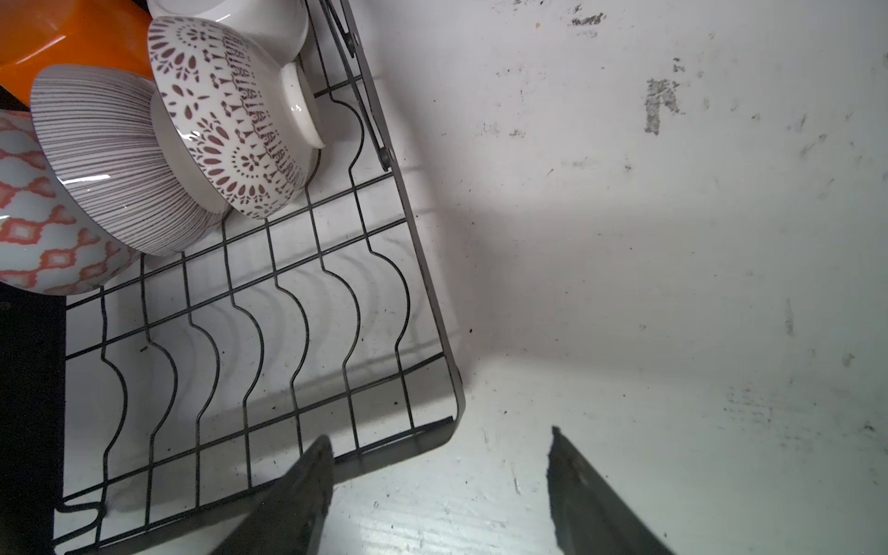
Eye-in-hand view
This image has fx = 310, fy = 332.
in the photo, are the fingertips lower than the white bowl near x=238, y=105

yes

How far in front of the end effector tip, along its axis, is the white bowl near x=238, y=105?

approximately 12.2 centimetres

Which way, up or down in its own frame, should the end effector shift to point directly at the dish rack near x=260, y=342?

down

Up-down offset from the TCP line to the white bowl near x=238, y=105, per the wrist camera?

up: 8.8 centimetres

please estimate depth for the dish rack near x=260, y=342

approximately 22.6 centimetres

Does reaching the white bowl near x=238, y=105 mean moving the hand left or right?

left

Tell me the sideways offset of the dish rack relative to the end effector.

left: 12.8 centimetres

